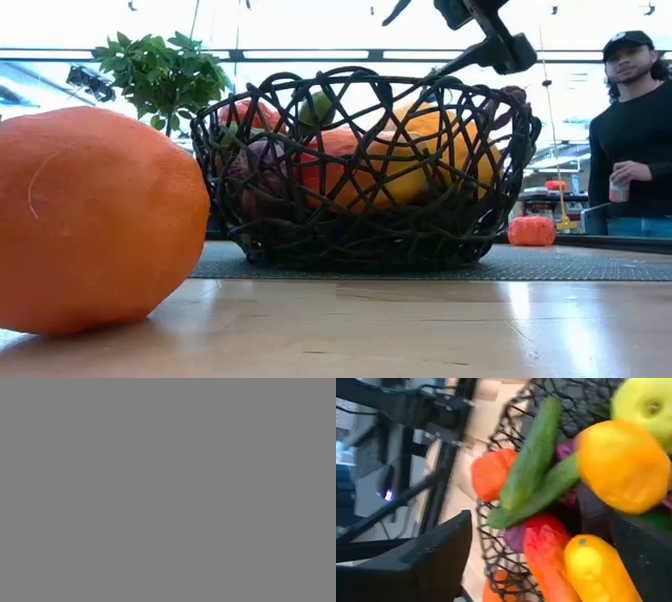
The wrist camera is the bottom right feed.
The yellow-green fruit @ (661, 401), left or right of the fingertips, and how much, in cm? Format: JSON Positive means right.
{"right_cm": 9.3}

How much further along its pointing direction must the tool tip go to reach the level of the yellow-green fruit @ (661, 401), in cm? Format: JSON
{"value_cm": 7.8}

